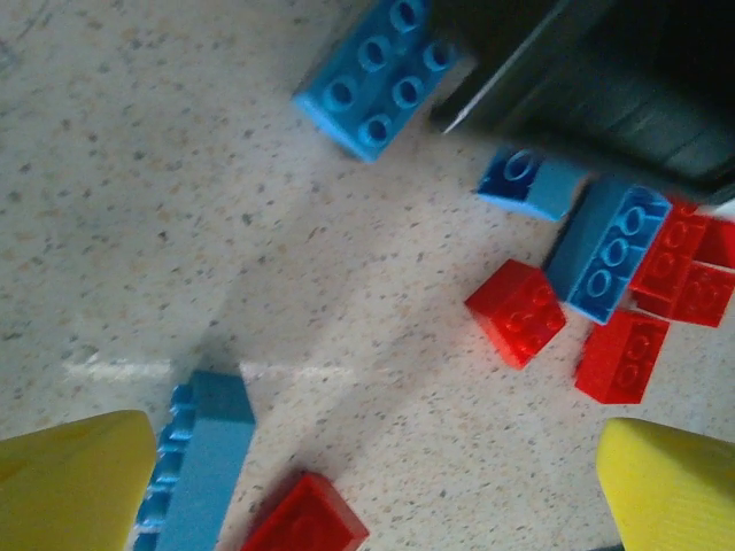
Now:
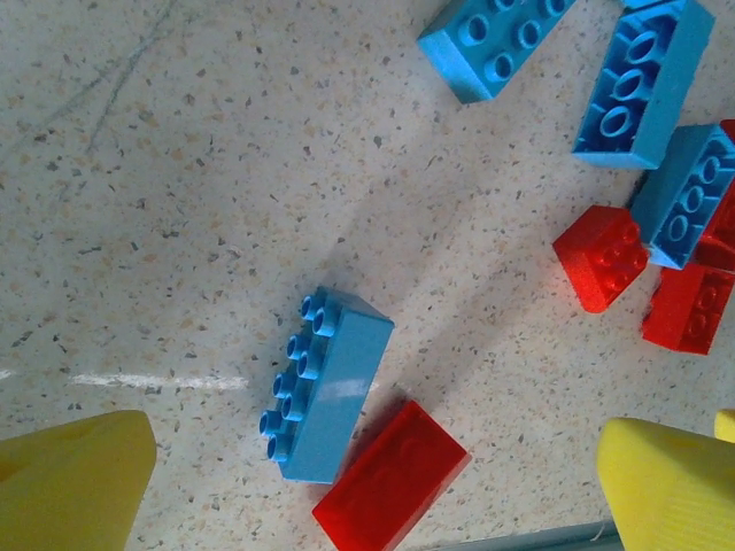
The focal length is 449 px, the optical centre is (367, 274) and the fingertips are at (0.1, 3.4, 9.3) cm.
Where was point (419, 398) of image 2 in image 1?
[321, 468]
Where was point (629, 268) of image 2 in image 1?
[544, 329]
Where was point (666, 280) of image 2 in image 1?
[596, 329]
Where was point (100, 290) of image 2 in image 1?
out of view
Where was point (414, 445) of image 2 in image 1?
[306, 524]
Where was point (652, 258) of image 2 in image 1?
[575, 313]
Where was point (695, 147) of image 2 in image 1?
[617, 196]
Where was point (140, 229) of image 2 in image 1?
out of view
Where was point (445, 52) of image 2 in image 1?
[314, 116]
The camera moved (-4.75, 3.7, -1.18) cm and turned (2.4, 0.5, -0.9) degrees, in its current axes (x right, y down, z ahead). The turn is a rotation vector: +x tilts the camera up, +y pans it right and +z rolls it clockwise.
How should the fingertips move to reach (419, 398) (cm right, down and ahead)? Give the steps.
In image 1: (321, 468)
Lens distortion: small
Corrected for the turn = (321, 468) rotated by (-2.4, -0.5, 0.9) degrees = (313, 490)
Parallax in x = 313 - 419 = -106 px
Pixels from centre = 313 - 367 = -54 px
Depth = (focal length × move right - pixels from centre × move ahead) / parallax = (449 × (-4.75) - (-54) × (-1.18)) / (-106) = (-2132.75 - 63.72) / (-106) = -2196.47 / (-106) = 20.7 cm
Right of the camera = (x - centre x) × depth / focal length = (419 - 367) × 20.7 / 449 = 2.4 cm
Down from the camera = (y - centre y) × depth / focal length = (398 - 274) × 20.7 / 449 = 5.7 cm
Offset = (right, down, depth) - fingertips = (2.4, 5.7, 20.7) - (0.1, 3.4, 9.3) = (2.3, 2.3, 11.4) cm
If I closed now, would that point be between the fingertips? no
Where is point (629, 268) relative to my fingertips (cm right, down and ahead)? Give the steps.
In image 1: (544, 329)
Lens distortion: small
Corrected for the turn = (544, 329) rotated by (-2.4, -0.5, 0.9) degrees = (540, 351)
Parallax in x = 540 - 629 = -89 px
Pixels from centre = 540 - 367 = 173 px
Depth = (focal length × move right - pixels from centre × move ahead) / parallax = (449 × (-4.75) - 173 × (-1.18)) / (-89) = (-2132.75 - (-204.14)) / (-89) = -1928.61 / (-89) = 21.7 cm
Right of the camera = (x - centre x) × depth / focal length = (629 - 367) × 21.7 / 449 = 12.7 cm
Down from the camera = (y - centre y) × depth / focal length = (268 - 274) × 21.7 / 449 = -0.3 cm
Offset = (right, down, depth) - fingertips = (12.7, -0.3, 21.7) - (0.1, 3.4, 9.3) = (12.6, -3.7, 12.4) cm
If I closed now, would that point be between the fingertips? no
